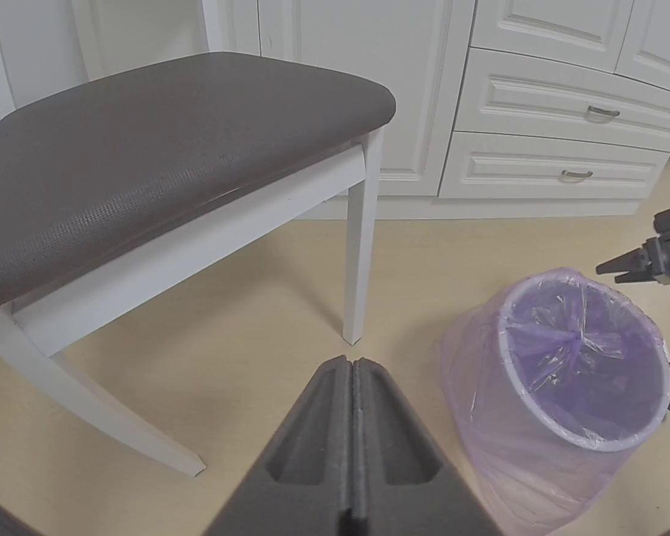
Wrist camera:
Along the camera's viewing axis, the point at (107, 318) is 18.4 centimeters out.
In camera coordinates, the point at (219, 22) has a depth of 43.2 centimeters.
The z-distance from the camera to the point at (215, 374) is 52.4 centimeters.
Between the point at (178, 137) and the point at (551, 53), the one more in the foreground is the point at (178, 137).
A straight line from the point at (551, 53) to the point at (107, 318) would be 80.3 centimeters long.
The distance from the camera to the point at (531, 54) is 46.6 centimeters.
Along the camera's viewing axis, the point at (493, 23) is 42.8 centimeters out.
